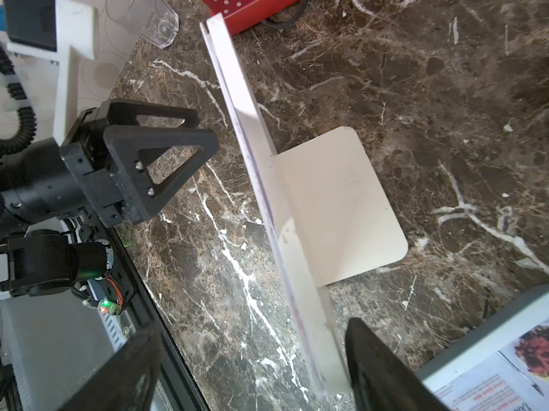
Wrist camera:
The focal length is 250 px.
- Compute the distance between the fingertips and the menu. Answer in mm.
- approx. 269mm
